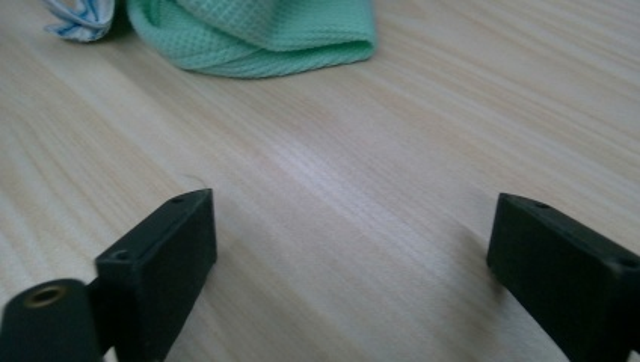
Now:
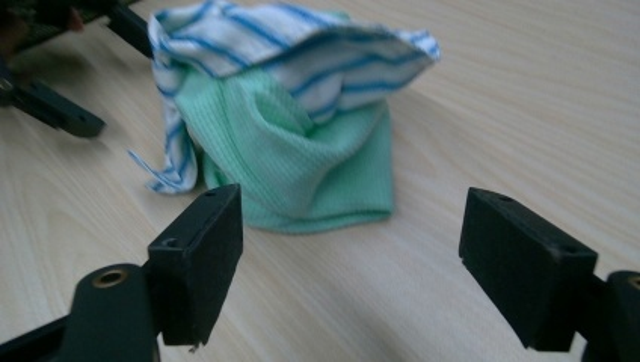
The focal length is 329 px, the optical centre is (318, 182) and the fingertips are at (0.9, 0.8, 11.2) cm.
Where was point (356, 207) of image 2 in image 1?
[330, 35]
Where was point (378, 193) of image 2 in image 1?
[356, 20]
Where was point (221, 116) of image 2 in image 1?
out of view
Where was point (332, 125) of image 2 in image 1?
out of view
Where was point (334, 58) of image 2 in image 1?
out of view
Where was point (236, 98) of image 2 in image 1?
out of view
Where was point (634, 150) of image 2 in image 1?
out of view
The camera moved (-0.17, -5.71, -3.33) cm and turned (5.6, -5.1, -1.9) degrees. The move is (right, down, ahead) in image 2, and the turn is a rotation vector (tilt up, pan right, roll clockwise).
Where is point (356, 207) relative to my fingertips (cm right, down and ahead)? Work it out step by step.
Same point in image 1: (330, 35)
Lens distortion: small
Corrected for the turn = (330, 35) rotated by (-5.6, 5.1, 1.9) degrees = (363, 72)
Shift in y = 72 − 207 = -135 px
Pixels from centre = 72 − 182 = -110 px
Depth = (focal length × move down − pixels from centre × move ahead) / shift = (329 × (-5.71) − (-110) × (-3.33)) / (-135) = (-1878.59 − 366.3) / (-135) = -2244.89 / (-135) = 16.6 cm
Right of the camera = (x − centre x) × depth / focal length = (356 − 318) × 16.6 / 329 = 1.9 cm
Down from the camera = (y − centre y) × depth / focal length = (207 − 182) × 16.6 / 329 = 1.3 cm
From the fingertips = (right, down, depth) − fingertips = (1.9, 1.3, 16.6) − (0.9, 0.8, 11.2) = (1.0, 0.5, 5.4) cm
Is that point where the fingertips would close? no
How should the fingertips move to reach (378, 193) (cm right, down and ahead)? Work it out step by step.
Same point in image 1: (356, 20)
Lens distortion: small
Corrected for the turn = (356, 20) rotated by (-5.6, 5.1, 1.9) degrees = (389, 58)
Shift in y = 58 − 193 = -135 px
Pixels from centre = 58 − 182 = -124 px
Depth = (focal length × move down − pixels from centre × move ahead) / shift = (329 × (-5.71) − (-124) × (-3.33)) / (-135) = (-1878.59 − 412.92) / (-135) = -2291.51 / (-135) = 17.0 cm
Right of the camera = (x − centre x) × depth / focal length = (378 − 318) × 17.0 / 329 = 3.1 cm
Down from the camera = (y − centre y) × depth / focal length = (193 − 182) × 17.0 / 329 = 0.6 cm
From the fingertips = (right, down, depth) − fingertips = (3.1, 0.6, 17.0) − (0.9, 0.8, 11.2) = (2.2, -0.2, 5.8) cm
Is that point where the fingertips would close? no
